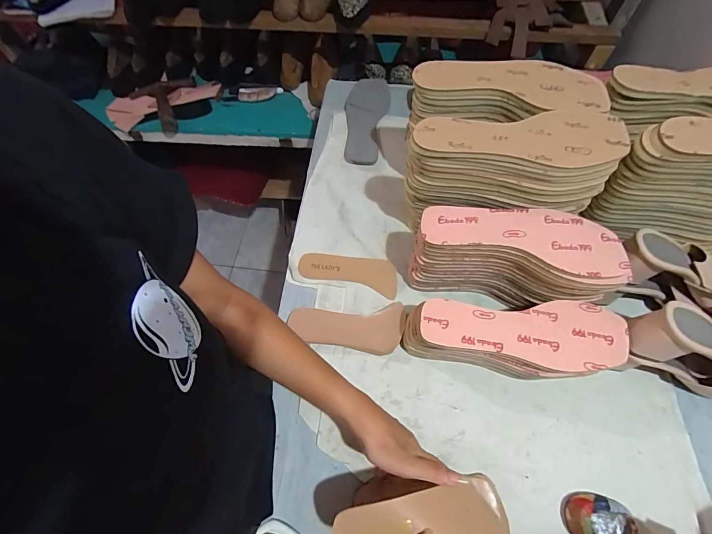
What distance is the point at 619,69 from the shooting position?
0.475m

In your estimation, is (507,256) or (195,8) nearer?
(507,256)

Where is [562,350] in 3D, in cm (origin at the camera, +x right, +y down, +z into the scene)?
(23.8, 9.7, 42.5)

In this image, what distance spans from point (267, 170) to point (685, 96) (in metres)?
1.165

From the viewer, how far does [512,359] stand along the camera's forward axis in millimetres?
436

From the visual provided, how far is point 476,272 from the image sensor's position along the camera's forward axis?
49.7 centimetres

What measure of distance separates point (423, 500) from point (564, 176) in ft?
1.220

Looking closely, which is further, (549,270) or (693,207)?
(693,207)

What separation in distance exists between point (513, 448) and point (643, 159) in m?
0.374

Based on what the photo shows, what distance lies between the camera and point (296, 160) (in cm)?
129.9

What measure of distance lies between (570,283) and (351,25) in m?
0.705

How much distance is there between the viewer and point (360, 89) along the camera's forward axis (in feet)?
2.547

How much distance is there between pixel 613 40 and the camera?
2.659 feet

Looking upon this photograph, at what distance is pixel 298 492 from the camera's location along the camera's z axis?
42.5cm

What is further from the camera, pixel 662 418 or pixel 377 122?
pixel 377 122

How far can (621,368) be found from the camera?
495mm

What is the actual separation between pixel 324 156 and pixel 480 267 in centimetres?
36.5

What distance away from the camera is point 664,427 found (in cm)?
46.7

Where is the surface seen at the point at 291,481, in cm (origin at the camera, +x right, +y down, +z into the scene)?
(-7.7, 25.7, 43.0)

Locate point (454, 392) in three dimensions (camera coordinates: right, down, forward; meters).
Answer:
(0.131, 0.167, 0.485)

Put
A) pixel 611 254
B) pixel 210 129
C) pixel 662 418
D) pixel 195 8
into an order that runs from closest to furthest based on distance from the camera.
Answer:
pixel 611 254 < pixel 662 418 < pixel 195 8 < pixel 210 129

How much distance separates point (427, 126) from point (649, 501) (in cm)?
50.2

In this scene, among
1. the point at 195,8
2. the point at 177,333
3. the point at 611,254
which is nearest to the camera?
the point at 177,333
